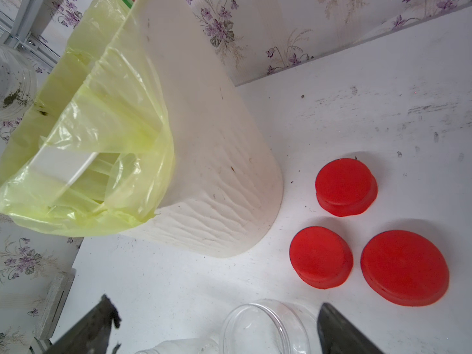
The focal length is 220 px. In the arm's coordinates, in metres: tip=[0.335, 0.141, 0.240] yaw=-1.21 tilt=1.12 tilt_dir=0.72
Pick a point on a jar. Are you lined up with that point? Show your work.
Jar: at (269, 348)
Where the gripper would land if it went straight down: (328, 326)
Gap right in the image ≈ -0.024 m
Gap up in the image ≈ -0.016 m
Image right, in the arm's axes = (cos(yaw), sin(yaw)) = (cos(-1.21), sin(-1.21)) = (0.353, -0.936)
Image up, in the arm's axes = (-sin(yaw), cos(yaw)) = (0.936, 0.353)
Move = gap right × image right + gap up × image up = -0.024 × (0.353, -0.936) + (-0.016) × (0.936, 0.353) = (-0.023, 0.017) m
Goal = tip + move = (0.335, 0.141) + (-0.023, 0.017) = (0.312, 0.158) m
Length of the move = √((-0.023)² + 0.017²) = 0.029 m
Lined up (within 0.02 m)? 0.029 ≥ 0.02, so no
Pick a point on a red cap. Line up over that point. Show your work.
Red cap: at (403, 262)
Where the gripper would land if it went straight down: (328, 326)
Gap right in the image ≈ 0.088 m
Gap up in the image ≈ 0.050 m
Image right, in the arm's axes = (cos(yaw), sin(yaw)) = (cos(-1.21), sin(-1.21)) = (0.353, -0.936)
Image up, in the arm's axes = (-sin(yaw), cos(yaw)) = (0.936, 0.353)
Move = gap right × image right + gap up × image up = 0.088 × (0.353, -0.936) + 0.050 × (0.936, 0.353) = (0.078, -0.065) m
Goal = tip + move = (0.335, 0.141) + (0.078, -0.065) = (0.413, 0.076) m
Length of the move = √(0.078² + (-0.065)²) = 0.102 m
Lined up before moving (within 0.02 m)? 0.102 ≥ 0.02, so no
